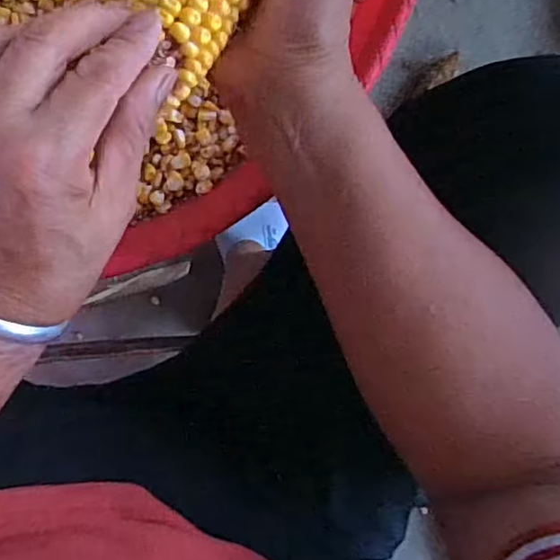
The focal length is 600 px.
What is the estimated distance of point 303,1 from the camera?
0.796ft

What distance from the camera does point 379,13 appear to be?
32.8cm

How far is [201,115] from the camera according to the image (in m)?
0.353

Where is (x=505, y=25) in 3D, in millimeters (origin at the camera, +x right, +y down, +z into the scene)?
(282, -329, 776)

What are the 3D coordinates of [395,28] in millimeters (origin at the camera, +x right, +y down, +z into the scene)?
(60, -136, 318)

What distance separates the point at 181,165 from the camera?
0.359m

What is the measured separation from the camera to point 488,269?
305 mm

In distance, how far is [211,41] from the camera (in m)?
0.249

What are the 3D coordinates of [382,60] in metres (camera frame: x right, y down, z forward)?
(0.053, -0.119, 0.321)

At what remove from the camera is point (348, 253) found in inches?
11.43

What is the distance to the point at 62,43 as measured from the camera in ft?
0.659

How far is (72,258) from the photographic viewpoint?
0.713 feet
